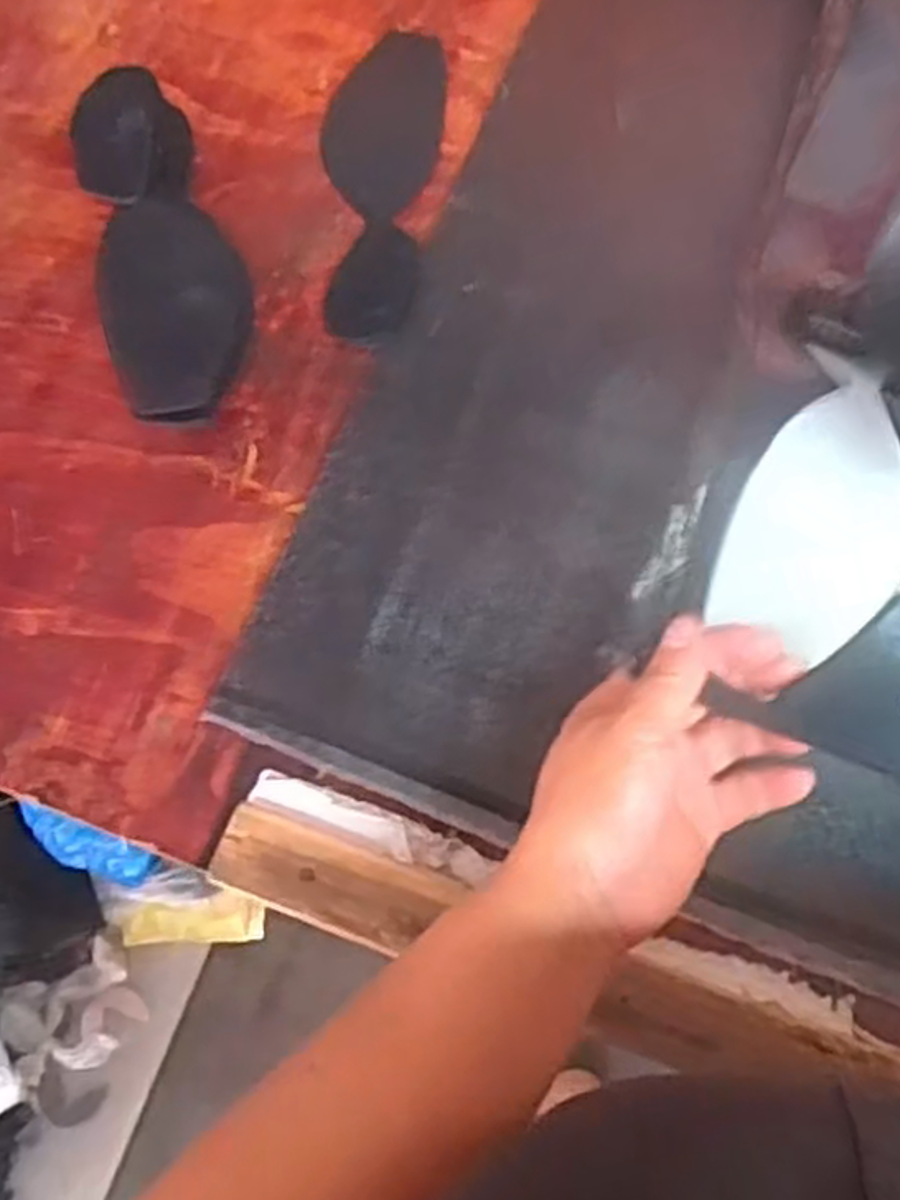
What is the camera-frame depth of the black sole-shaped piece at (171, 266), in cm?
53.6
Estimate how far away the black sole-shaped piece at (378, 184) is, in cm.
56.4
